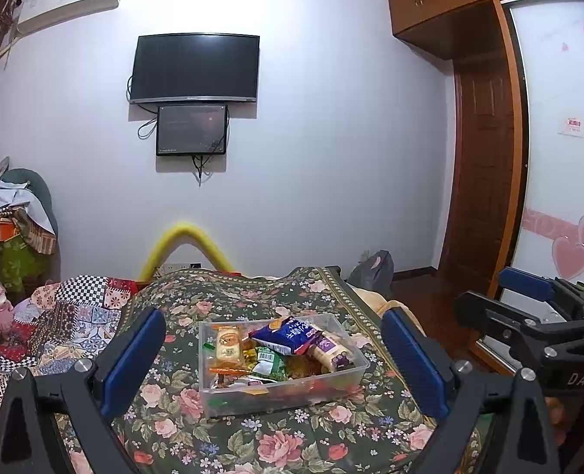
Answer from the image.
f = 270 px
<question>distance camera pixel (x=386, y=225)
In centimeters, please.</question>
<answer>196.8 cm</answer>
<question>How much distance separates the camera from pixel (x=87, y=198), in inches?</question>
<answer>48.0 in</answer>
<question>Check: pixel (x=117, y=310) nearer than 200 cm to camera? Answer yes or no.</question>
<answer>yes</answer>
